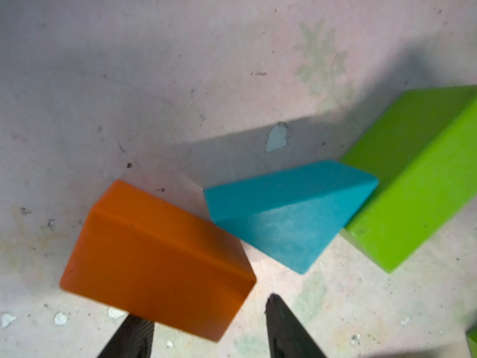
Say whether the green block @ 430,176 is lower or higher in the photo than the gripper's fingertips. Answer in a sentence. The green block @ 430,176 is higher in the photo.
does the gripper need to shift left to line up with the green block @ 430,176 No.
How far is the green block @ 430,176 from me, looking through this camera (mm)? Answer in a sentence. The green block @ 430,176 lies at roughly 73 millimetres from the camera.
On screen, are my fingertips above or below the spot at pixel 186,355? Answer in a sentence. The fingertips appear above the spot at pixel 186,355 in the picture.
